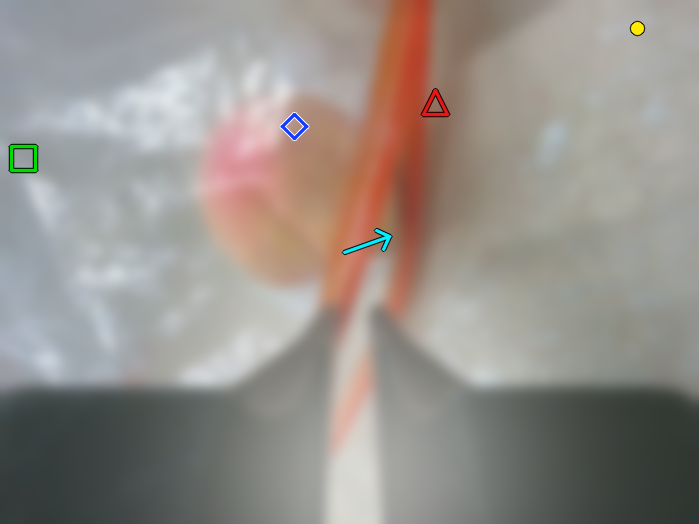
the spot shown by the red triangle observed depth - 16.6 cm
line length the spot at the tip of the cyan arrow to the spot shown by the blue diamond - 5.7 cm
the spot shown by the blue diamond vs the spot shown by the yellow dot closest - the spot shown by the yellow dot
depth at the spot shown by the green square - 30.9 cm
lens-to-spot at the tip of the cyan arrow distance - 17.7 cm
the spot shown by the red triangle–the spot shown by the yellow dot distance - 6.7 cm
